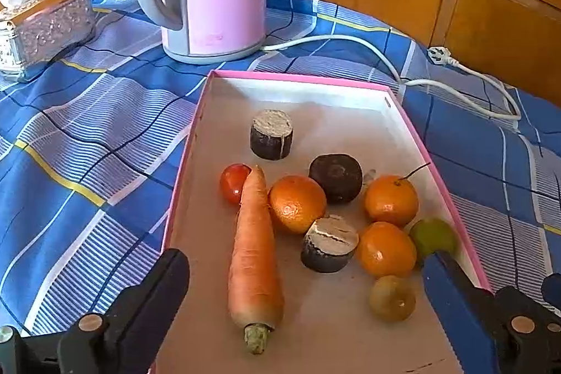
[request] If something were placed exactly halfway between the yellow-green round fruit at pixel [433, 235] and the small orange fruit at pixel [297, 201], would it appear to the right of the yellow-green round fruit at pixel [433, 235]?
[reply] no
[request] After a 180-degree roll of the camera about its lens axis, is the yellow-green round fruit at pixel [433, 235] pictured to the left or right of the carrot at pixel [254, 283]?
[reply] left
